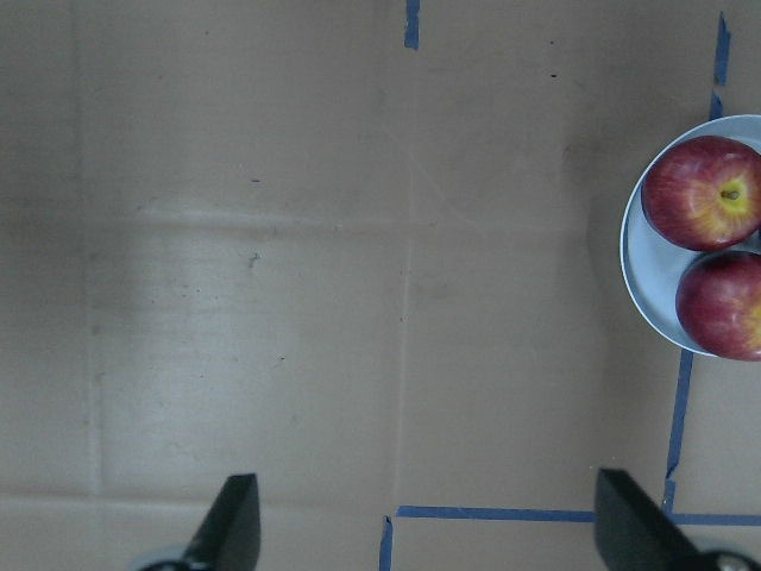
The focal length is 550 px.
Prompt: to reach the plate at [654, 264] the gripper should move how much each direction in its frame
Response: Should be 197 mm right, 47 mm up and 276 mm forward.

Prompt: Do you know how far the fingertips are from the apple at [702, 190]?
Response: Approximately 305 mm.

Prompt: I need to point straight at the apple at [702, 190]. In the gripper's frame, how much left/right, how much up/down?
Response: The sideways and vertical offset from the gripper's axis to the apple at [702, 190] is 195 mm right and 99 mm up.

